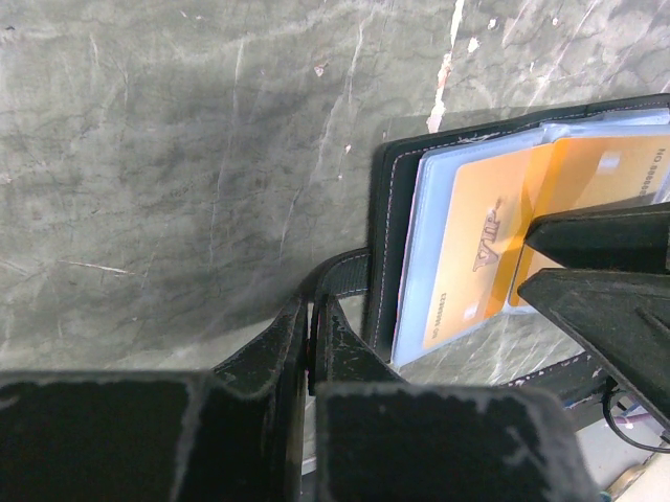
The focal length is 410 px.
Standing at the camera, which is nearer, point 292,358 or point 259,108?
point 292,358

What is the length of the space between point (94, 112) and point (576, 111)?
171 millimetres

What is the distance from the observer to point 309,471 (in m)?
0.065

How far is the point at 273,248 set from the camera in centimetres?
13.5

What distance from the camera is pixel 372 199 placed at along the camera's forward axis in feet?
0.471

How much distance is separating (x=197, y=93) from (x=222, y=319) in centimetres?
7.4

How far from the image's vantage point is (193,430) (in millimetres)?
36

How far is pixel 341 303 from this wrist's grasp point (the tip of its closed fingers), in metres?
0.010

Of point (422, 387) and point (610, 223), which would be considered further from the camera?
point (610, 223)

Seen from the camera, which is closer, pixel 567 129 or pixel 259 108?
pixel 259 108

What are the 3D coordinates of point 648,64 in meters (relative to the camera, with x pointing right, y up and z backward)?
(0.135, 0.081, -0.174)

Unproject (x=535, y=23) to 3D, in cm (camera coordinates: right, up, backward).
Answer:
(6.8, 7.8, -13.7)

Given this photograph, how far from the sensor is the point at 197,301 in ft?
0.434

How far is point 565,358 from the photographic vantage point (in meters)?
0.300

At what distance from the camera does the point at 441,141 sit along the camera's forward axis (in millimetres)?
136

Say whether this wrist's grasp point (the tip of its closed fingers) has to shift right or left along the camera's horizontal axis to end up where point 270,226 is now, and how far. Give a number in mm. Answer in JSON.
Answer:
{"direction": "left", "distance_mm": 21}

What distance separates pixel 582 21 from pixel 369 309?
13.1 cm

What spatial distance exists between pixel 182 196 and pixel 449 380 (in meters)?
0.187

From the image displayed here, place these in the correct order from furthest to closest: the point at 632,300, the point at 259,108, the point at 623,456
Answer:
the point at 623,456
the point at 632,300
the point at 259,108

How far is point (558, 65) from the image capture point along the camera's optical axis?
0.496 feet

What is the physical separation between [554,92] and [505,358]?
0.531 ft

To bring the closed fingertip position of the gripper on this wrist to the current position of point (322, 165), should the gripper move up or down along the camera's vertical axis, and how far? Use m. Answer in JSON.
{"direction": "up", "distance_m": 0.046}

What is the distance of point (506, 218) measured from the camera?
6.47 inches

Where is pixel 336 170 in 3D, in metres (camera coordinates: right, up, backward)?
(0.001, 0.026, -0.131)

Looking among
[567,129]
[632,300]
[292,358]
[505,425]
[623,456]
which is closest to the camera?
[505,425]

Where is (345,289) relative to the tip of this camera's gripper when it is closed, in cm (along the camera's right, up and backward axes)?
(0.3, 0.5, -0.5)

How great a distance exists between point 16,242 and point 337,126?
9.0 centimetres
